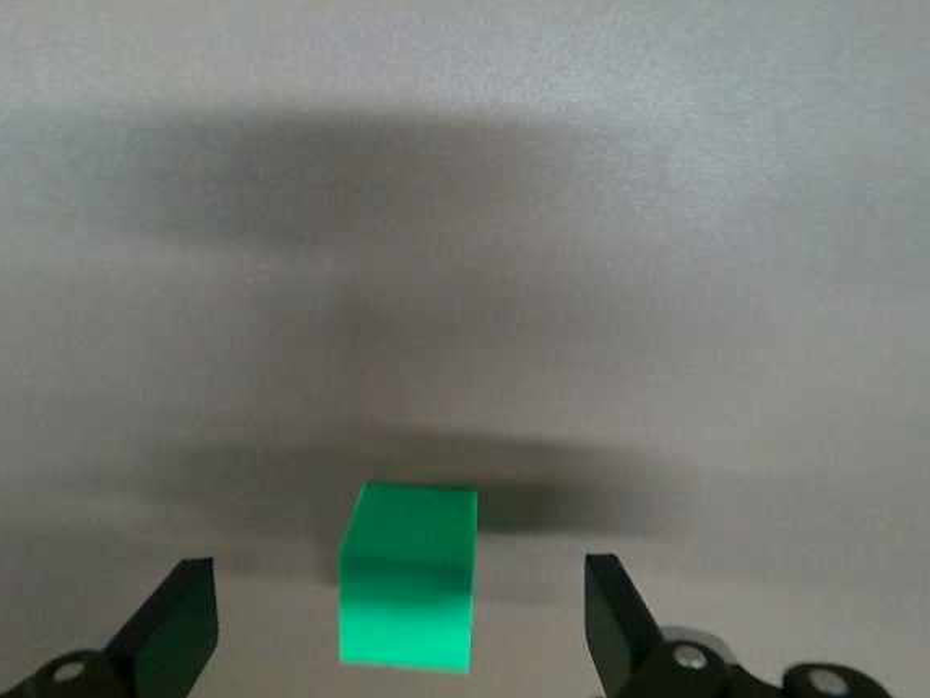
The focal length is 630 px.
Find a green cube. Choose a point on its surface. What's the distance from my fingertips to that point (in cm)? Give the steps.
Where the fingertips would meet: pixel (401, 567), depth ≈ 16.4 cm
Green cube: pixel (408, 547), depth ≈ 15.6 cm
Ahead = object depth - fingertip depth = 15.6 - 16.4 = -0.8 cm
Right of the fingertips ≈ 0.2 cm
Down from the fingertips ≈ -0.8 cm
Total distance = sqrt(ahead^2 + right^2 + down^2) = sqrt((-0.8)^2 + 0.2^2 + (-0.8)^2) = 1.1 cm
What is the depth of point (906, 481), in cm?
17.0
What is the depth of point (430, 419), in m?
0.176
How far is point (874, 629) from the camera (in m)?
0.184
